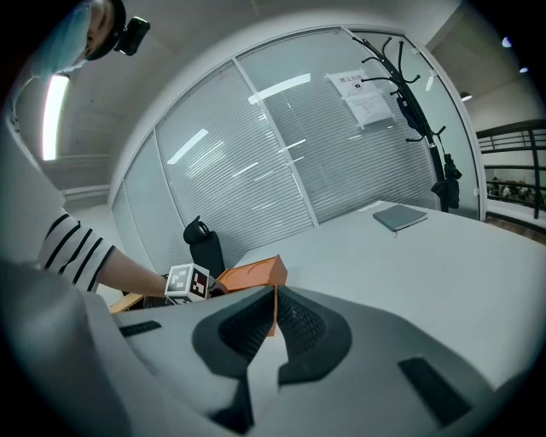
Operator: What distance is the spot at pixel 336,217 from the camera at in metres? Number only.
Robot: 0.824
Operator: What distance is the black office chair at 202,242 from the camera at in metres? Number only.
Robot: 0.856
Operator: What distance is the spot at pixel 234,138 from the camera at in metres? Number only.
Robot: 0.827
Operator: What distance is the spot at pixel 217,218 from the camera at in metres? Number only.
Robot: 0.988
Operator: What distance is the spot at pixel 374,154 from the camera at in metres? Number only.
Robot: 0.676
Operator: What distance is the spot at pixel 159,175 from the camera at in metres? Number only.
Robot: 1.027
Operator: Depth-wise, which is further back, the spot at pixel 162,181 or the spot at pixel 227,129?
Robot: spot at pixel 162,181
